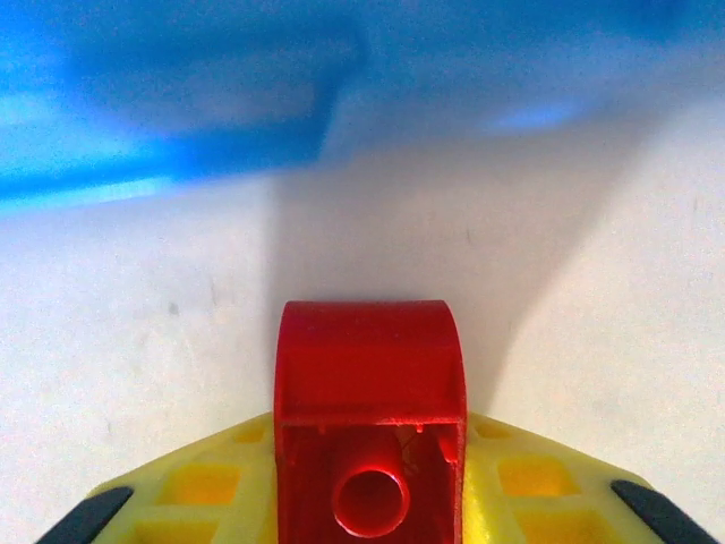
**Distance of the spot at (583, 194) from camera < 20 centimetres? Return a boolean.**
true

**Estimate how far the spot at (391, 99) lies from the spot at (178, 54) in the physical scene. (in cm) Roughly is fine. Say it as you would aloud.**
four centimetres

**depth from camera for the spot at (292, 105)
(in cm) Roughly is fine. Say it as you would aloud.**
nine centimetres

**I'd like the distance from the camera to the spot at (121, 26). (in cm) Roughly is fine. Say it as you would aloud.**
nine centimetres

**I'd like the distance from the camera to the spot at (391, 99). (in cm) Roughly is fine. Say it as you would aloud.**
nine centimetres

**Could you estimate how far the spot at (108, 144) is from the camera (cm)? Roughly is fine. Say it as you would aloud.**
nine centimetres

**distance from camera to the spot at (697, 59) (cm)? Roughly is fine. Say it as you would aloud.**
ten centimetres

